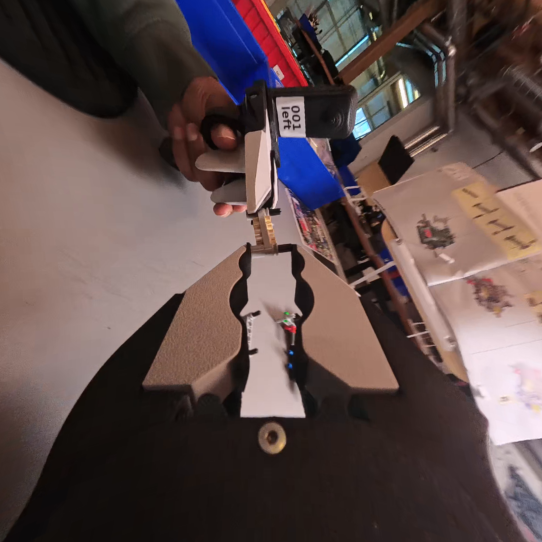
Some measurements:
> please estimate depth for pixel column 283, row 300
The camera is 13.3 inches from pixel column 283, row 300.
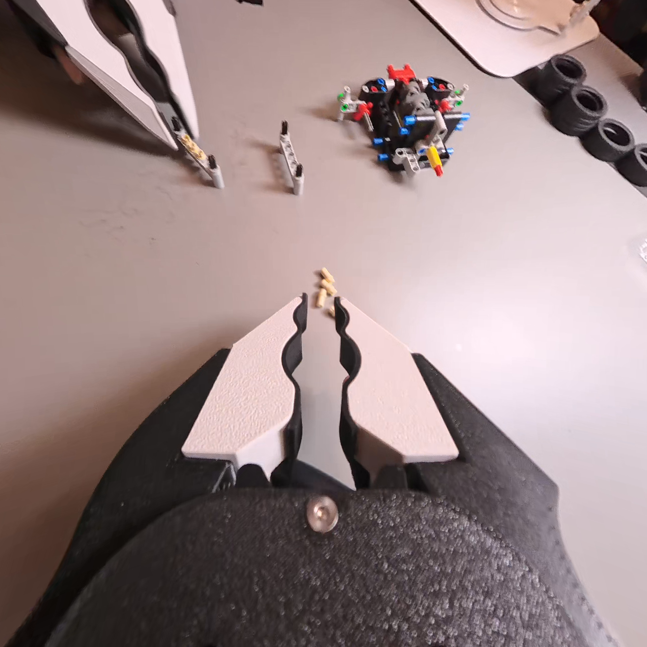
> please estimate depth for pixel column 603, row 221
The camera is 10.0 inches from pixel column 603, row 221.
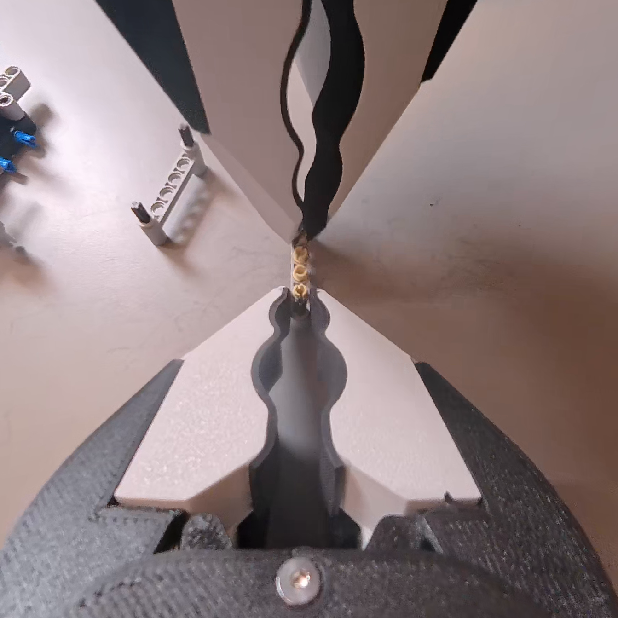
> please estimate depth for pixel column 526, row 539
The camera is 2.3 inches from pixel column 526, row 539.
